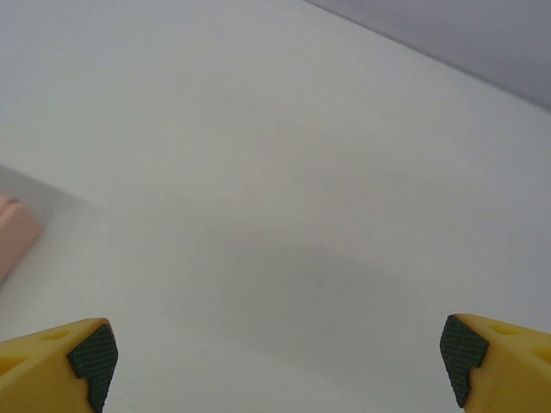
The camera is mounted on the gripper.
What's the depth of pixel column 228, row 325 in this frame? (in meters)
0.228 m

Need depth of pixel column 445, row 377 from the camera. (in meters)
0.246 m

Pixel column 457, row 138 — depth? (in meters)
0.368 m

Please report how much more distance separates the camera from pixel column 482, row 93 than from pixel column 72, row 212. (in meters)
0.179 m

How far does pixel column 144, row 83 lie from the point of view of this shot? (in meters)
0.300 m

Where along the depth axis is pixel column 40, row 44, counting from the camera? (in meters)
0.292 m

